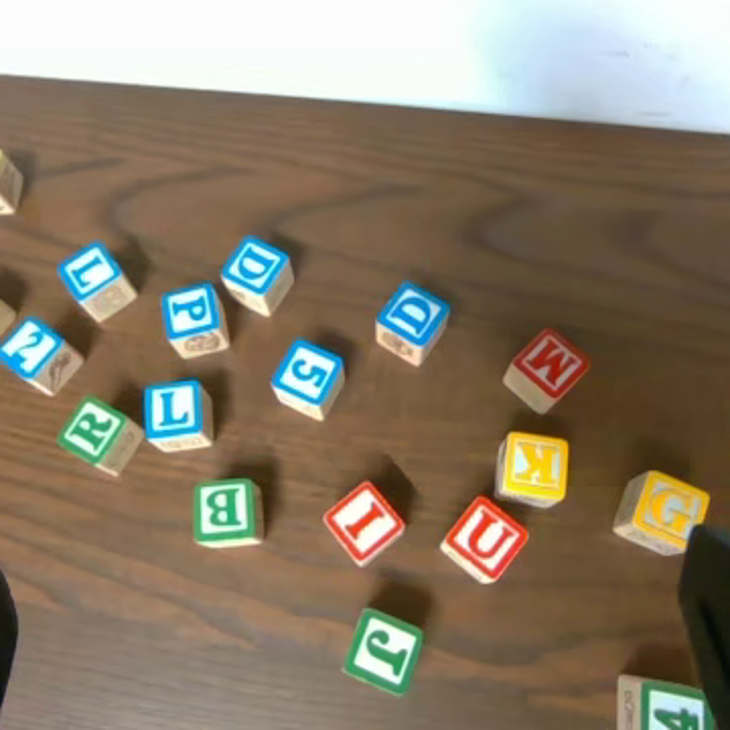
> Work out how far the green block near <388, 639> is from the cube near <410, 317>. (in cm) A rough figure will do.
About 16 cm
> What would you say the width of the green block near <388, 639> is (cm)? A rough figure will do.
About 3 cm
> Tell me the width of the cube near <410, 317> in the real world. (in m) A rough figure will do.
About 0.03 m
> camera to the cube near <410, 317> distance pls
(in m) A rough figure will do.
About 0.36 m
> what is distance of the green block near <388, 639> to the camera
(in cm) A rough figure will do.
About 30 cm
